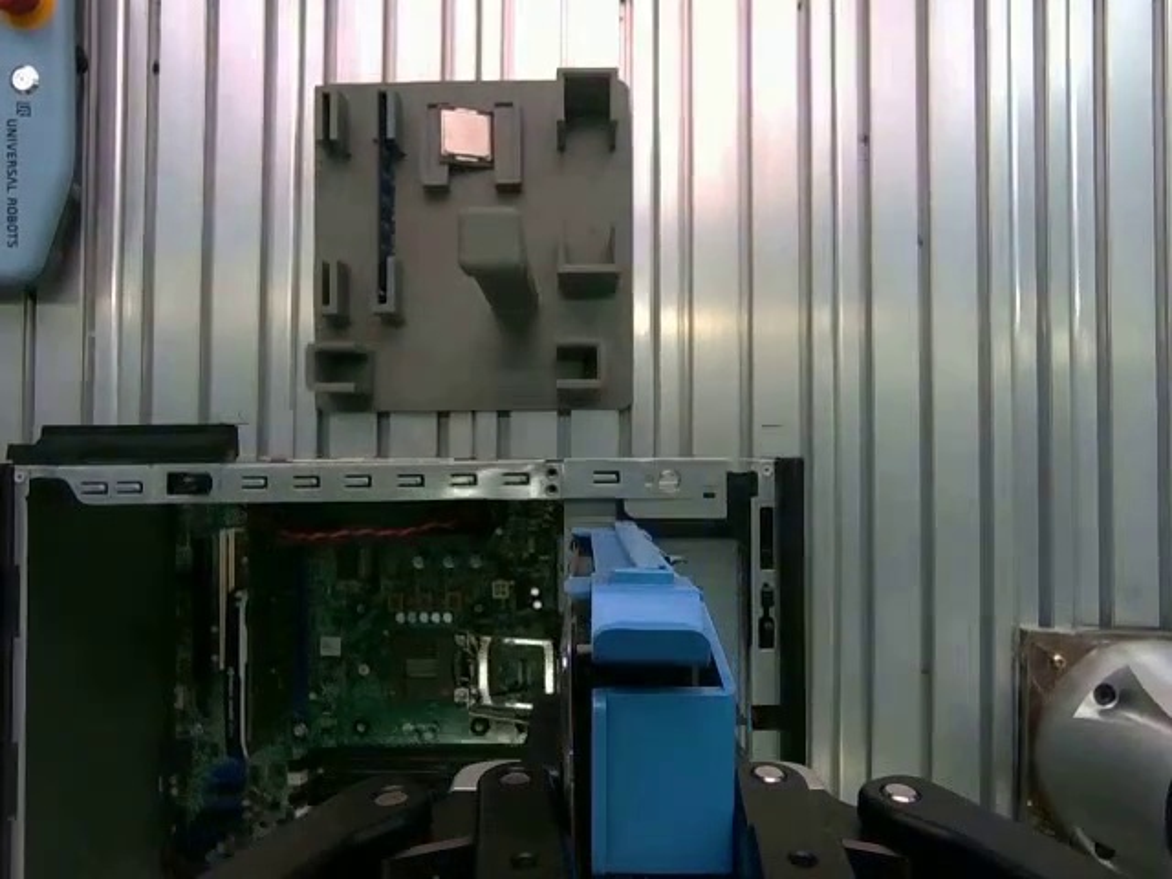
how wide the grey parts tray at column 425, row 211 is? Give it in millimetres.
207 mm

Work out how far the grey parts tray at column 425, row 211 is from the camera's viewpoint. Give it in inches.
18.7 in

